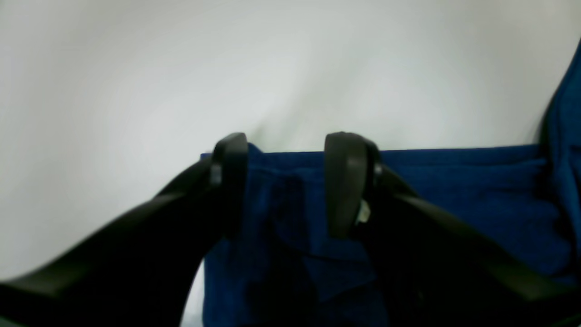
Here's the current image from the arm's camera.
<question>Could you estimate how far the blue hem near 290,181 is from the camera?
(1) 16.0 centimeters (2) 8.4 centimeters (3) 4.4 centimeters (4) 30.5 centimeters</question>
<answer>(1) 16.0 centimeters</answer>
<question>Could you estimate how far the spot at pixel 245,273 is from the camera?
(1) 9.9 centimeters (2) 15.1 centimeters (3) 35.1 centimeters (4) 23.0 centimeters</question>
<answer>(2) 15.1 centimeters</answer>
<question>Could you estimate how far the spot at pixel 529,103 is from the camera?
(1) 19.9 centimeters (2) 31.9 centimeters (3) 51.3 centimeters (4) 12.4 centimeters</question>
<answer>(1) 19.9 centimeters</answer>
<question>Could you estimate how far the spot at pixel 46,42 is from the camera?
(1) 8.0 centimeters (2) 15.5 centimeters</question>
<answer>(2) 15.5 centimeters</answer>
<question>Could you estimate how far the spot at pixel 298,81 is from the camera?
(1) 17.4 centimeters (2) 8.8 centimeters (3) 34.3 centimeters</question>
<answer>(1) 17.4 centimeters</answer>
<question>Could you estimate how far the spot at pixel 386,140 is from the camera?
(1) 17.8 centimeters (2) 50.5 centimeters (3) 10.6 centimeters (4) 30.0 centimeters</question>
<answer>(1) 17.8 centimeters</answer>
